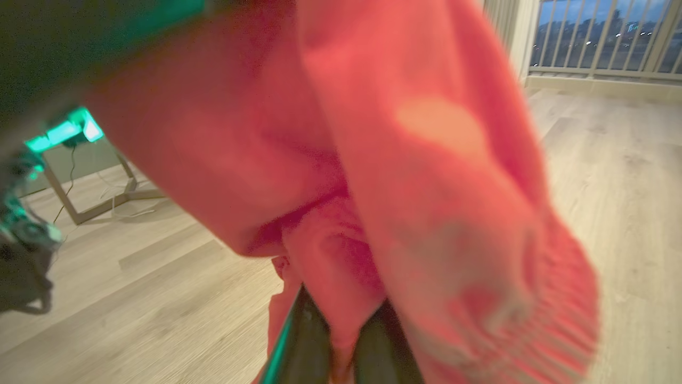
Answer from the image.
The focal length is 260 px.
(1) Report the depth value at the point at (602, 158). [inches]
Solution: ~55.3 in
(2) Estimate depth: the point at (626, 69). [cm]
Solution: ~257.6 cm
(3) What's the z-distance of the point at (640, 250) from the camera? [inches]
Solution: ~32.2 in
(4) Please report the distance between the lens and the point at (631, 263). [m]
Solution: ~0.779 m
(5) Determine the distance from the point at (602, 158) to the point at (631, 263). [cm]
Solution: ~91.8 cm
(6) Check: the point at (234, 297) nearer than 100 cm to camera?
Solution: yes
